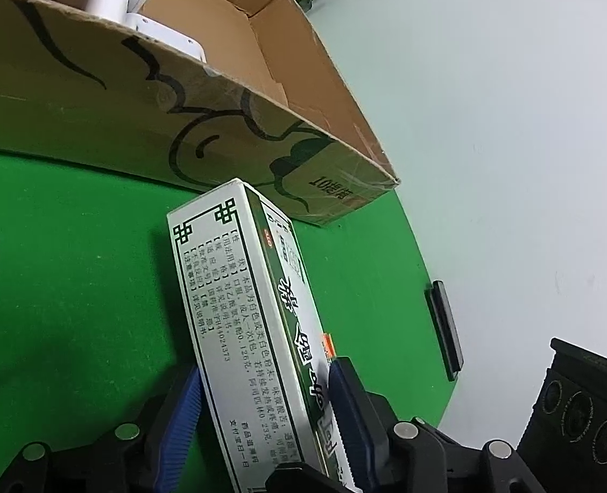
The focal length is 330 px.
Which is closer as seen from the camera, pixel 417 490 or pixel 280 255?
pixel 417 490

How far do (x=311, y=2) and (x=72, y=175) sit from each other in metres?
1.03

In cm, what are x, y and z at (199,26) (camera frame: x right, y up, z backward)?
(-8.8, 21.1, -25.0)

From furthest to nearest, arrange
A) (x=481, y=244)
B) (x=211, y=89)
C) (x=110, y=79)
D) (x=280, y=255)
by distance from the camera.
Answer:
(x=481, y=244)
(x=280, y=255)
(x=211, y=89)
(x=110, y=79)

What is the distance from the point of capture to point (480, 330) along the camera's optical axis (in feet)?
1.85

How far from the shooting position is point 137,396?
0.10m

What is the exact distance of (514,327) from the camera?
0.53 m

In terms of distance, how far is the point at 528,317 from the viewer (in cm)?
51.8

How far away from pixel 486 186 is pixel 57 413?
69.7 centimetres

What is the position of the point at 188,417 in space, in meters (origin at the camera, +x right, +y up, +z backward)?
(-0.035, -0.053, -0.088)

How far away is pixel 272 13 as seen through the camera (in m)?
0.35

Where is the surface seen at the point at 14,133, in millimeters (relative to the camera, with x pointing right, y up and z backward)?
(-98, 44, -78)

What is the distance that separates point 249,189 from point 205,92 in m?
0.04

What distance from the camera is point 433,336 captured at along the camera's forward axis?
1.590 feet

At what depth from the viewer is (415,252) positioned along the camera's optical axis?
23.05 inches

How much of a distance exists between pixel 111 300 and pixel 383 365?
9.52 inches

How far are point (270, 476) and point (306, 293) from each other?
7.5cm

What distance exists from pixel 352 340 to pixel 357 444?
0.17m

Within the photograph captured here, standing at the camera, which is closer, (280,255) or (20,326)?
(20,326)

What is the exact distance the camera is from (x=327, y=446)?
101 millimetres

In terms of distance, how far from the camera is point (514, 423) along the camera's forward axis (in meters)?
0.49

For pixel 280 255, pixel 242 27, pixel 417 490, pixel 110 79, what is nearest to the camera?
pixel 417 490

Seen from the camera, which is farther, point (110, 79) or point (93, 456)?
point (110, 79)
